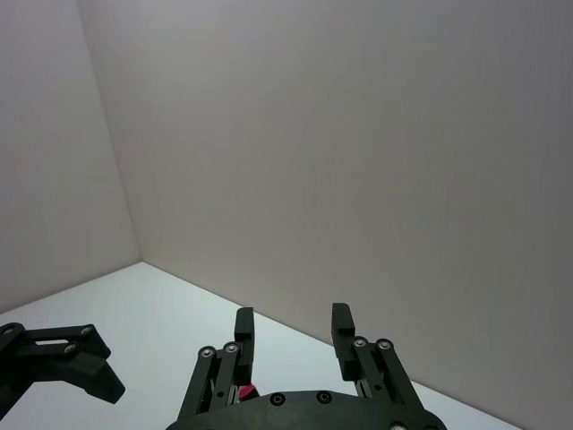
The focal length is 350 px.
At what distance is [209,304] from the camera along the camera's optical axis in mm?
633

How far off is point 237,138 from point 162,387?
0.359 m

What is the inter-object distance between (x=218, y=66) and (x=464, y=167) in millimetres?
335

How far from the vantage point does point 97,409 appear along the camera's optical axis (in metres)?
0.453

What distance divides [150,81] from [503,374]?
0.635 metres

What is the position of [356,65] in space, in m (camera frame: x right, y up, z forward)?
(0.069, 0.150, 0.351)

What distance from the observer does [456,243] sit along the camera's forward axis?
35.0 centimetres

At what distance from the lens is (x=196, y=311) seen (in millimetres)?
618

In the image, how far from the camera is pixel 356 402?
9.3cm

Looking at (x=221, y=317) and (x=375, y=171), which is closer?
(x=375, y=171)

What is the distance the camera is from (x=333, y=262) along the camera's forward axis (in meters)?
0.469

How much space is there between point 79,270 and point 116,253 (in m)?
0.084

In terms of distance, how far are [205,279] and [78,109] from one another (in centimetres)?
41.9

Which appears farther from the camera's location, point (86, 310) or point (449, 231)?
point (86, 310)

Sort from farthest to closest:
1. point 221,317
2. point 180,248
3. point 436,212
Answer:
point 180,248
point 221,317
point 436,212

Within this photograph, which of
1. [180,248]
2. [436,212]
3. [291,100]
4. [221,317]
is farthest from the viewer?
[180,248]

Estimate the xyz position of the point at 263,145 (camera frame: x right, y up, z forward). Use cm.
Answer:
(-3.3, 9.4, 47.4)

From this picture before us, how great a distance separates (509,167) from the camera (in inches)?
11.72

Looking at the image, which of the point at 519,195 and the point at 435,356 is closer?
the point at 519,195

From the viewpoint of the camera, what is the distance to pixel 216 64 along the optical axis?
18.56 inches

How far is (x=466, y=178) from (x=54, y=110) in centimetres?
70.8

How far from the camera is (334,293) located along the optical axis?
19.15 inches

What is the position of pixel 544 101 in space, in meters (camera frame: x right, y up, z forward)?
(0.197, 0.087, 0.268)
